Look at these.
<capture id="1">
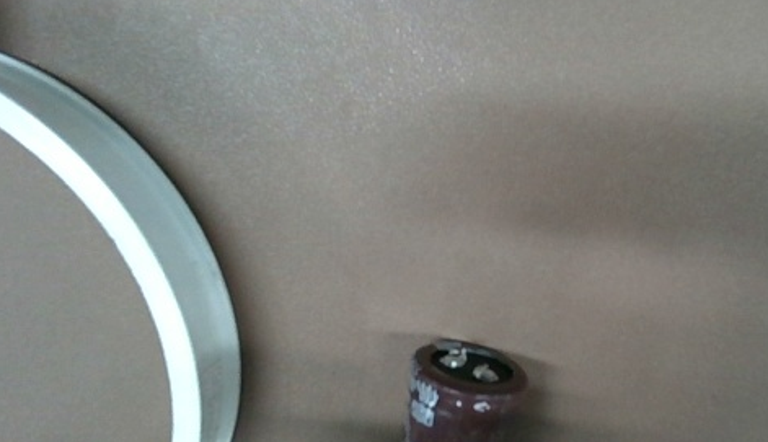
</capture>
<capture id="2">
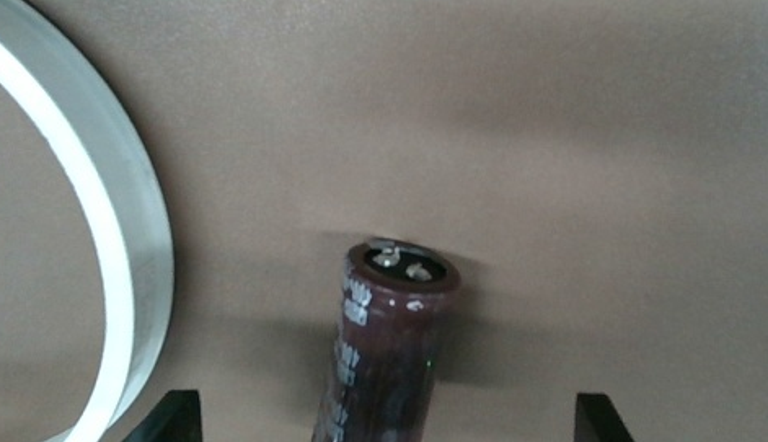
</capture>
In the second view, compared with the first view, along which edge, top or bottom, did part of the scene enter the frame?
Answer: bottom
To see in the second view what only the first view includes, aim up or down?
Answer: up
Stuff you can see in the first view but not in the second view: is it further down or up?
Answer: up
